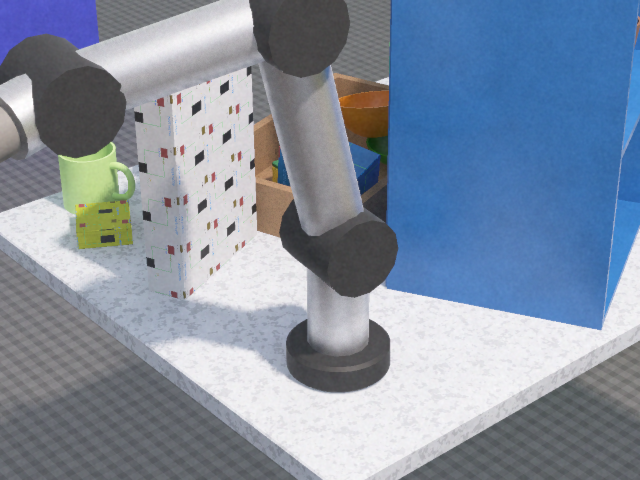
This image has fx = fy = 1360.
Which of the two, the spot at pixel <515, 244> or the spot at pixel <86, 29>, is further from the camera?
spot at pixel <86, 29>
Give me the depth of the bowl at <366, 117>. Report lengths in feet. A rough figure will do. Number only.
7
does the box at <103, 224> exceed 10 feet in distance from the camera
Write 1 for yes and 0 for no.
0
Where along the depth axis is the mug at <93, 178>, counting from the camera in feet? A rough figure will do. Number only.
6
